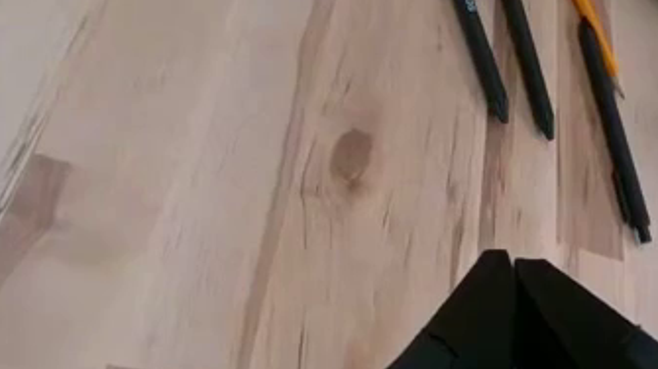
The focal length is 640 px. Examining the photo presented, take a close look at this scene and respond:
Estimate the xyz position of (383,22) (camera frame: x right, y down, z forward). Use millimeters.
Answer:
(28, -80, 316)

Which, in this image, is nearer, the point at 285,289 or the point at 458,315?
the point at 458,315

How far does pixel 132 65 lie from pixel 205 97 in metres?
0.029

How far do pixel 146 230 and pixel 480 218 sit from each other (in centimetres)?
14.1

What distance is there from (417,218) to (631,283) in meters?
0.123

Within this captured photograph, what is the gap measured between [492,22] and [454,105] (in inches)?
2.59

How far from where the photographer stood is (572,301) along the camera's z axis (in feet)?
0.262

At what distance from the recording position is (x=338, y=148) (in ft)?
0.918

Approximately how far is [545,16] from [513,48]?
40mm

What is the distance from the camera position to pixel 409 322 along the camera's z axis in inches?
10.20

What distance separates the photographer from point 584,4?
0.369m

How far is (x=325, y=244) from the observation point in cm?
26.1

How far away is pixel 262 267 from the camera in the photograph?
9.80 inches

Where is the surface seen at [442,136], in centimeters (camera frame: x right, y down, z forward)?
(5.4, -2.3, 30.0)

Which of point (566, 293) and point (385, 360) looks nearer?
point (566, 293)

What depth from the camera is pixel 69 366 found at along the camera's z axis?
21.8 centimetres

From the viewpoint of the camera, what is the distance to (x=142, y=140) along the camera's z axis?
25.4 centimetres

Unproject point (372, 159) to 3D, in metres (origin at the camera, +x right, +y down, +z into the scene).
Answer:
(0.020, -0.011, 0.283)

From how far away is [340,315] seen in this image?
0.825ft

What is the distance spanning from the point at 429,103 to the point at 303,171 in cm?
7.6

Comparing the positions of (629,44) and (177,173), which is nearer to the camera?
(177,173)

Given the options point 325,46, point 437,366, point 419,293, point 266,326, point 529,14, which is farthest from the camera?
point 529,14

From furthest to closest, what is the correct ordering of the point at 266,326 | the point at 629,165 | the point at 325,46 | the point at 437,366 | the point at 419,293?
1. the point at 629,165
2. the point at 325,46
3. the point at 419,293
4. the point at 266,326
5. the point at 437,366
